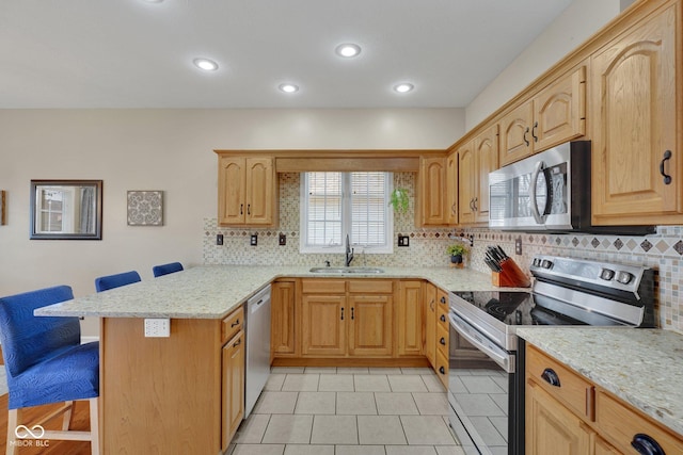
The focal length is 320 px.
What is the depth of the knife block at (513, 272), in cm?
237.3
